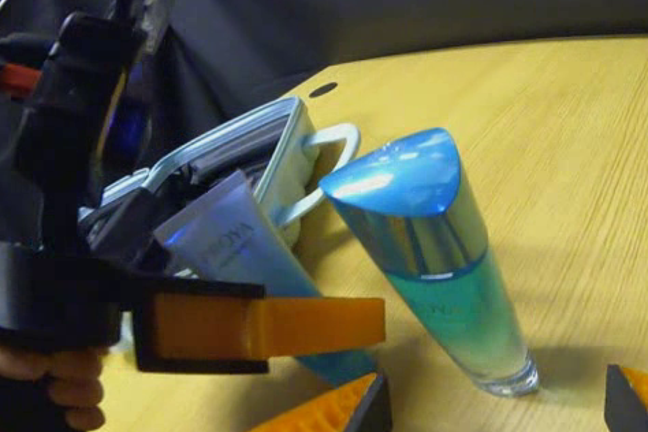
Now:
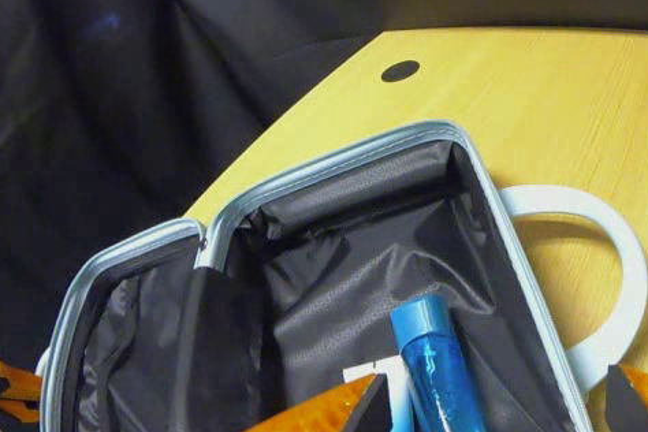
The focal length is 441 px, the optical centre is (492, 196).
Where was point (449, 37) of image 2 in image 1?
[372, 64]
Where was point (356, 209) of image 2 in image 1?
[241, 164]
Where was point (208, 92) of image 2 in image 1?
[201, 117]
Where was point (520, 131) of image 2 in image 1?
[370, 116]
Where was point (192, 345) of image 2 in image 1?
[115, 219]
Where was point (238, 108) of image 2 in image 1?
hidden
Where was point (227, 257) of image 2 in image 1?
[157, 187]
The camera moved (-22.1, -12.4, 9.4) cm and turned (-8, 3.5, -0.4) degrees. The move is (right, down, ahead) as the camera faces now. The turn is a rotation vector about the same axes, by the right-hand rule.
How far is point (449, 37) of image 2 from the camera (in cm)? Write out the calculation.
Match in image 1: (372, 64)
Lens distortion: too large to triangulate
Depth by eye ≈ 64.4 cm
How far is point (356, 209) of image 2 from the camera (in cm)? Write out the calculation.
Match in image 1: (241, 164)
Lens distortion: too large to triangulate
Depth by eye ≈ 35.2 cm
